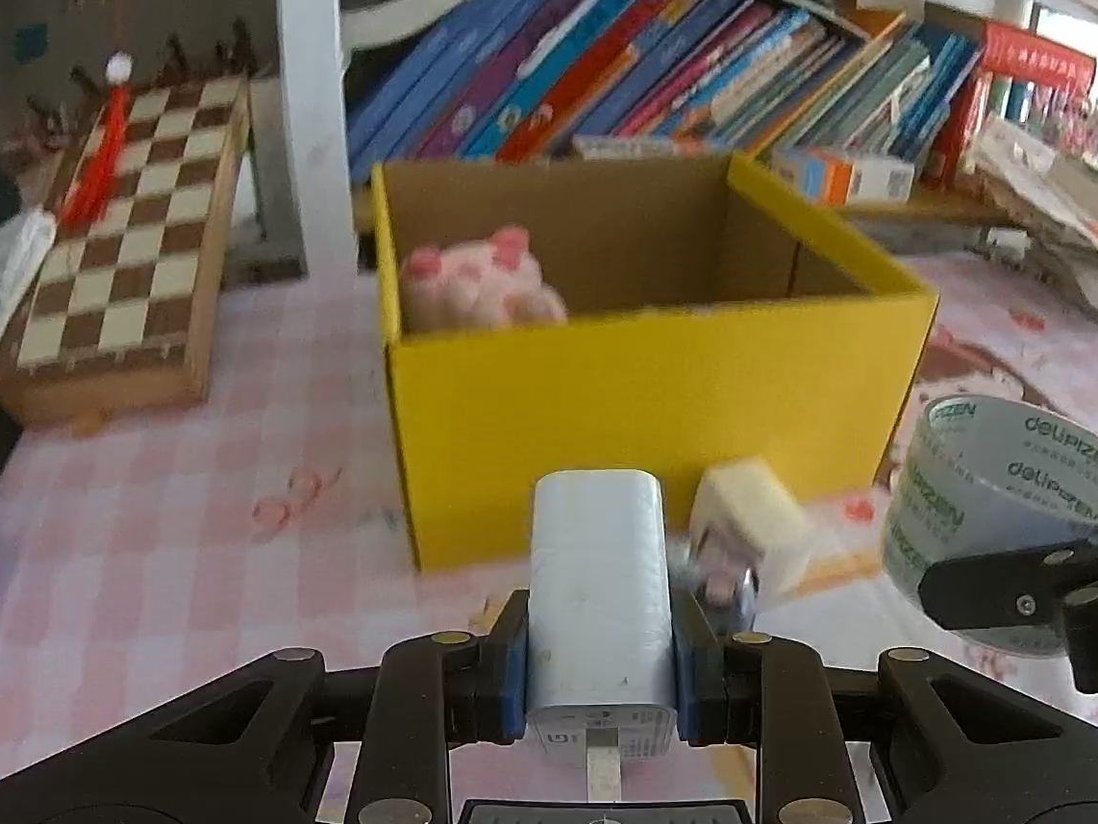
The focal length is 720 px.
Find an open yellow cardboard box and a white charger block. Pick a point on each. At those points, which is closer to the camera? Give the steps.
Open yellow cardboard box: pixel (644, 395), depth ≈ 27.6 cm
White charger block: pixel (600, 587), depth ≈ 12.3 cm
Depths: 12.3 < 27.6
Closer: white charger block
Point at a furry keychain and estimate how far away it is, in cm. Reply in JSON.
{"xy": [746, 528], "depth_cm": 28.7}
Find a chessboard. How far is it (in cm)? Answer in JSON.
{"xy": [124, 249], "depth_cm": 37.1}
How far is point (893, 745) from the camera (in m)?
0.082
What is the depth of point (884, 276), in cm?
32.9
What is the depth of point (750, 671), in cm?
10.0
